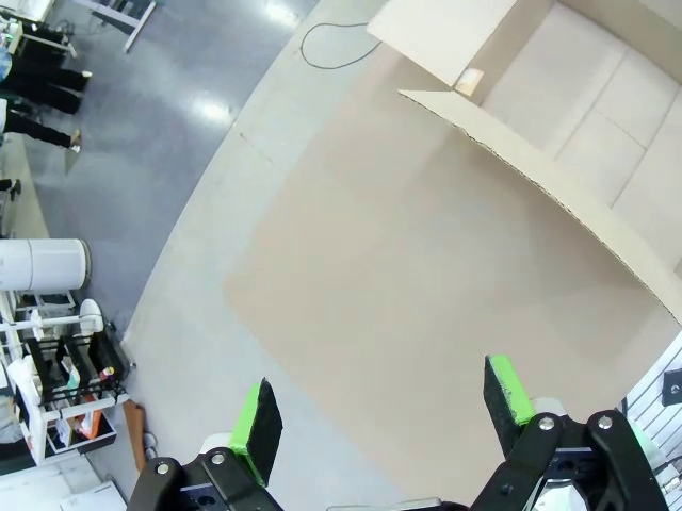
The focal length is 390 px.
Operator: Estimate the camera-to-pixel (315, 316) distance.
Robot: 0.6 m.
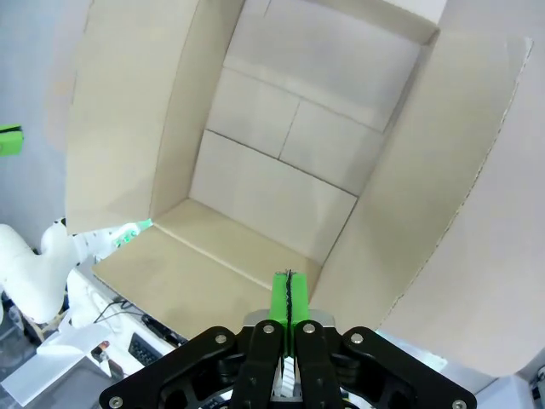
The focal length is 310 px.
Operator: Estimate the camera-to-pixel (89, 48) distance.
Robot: 0.2 m.
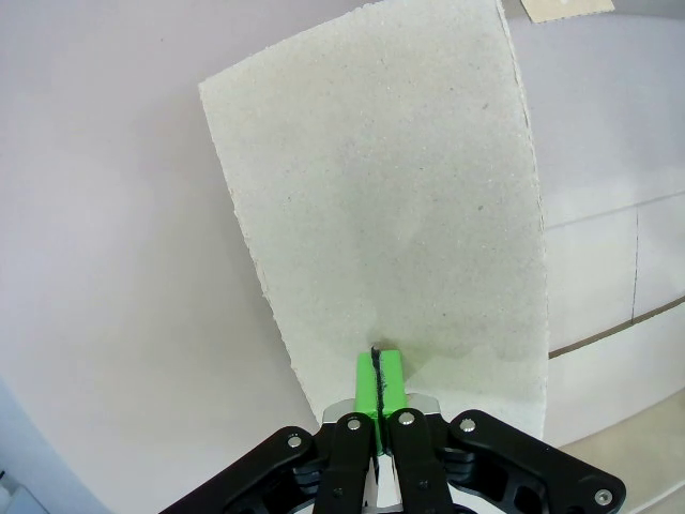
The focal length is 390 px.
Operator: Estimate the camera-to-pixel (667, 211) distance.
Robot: 0.2 m.
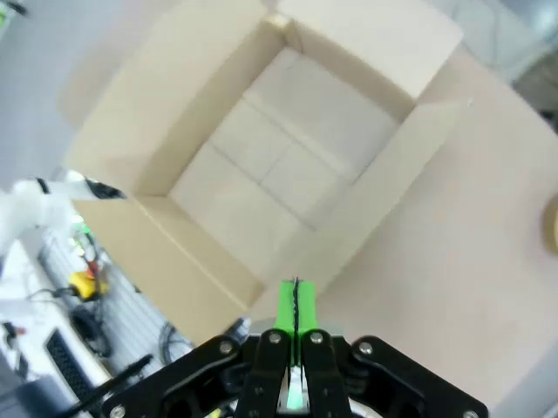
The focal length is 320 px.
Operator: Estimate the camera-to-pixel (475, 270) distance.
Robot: 0.4 m.
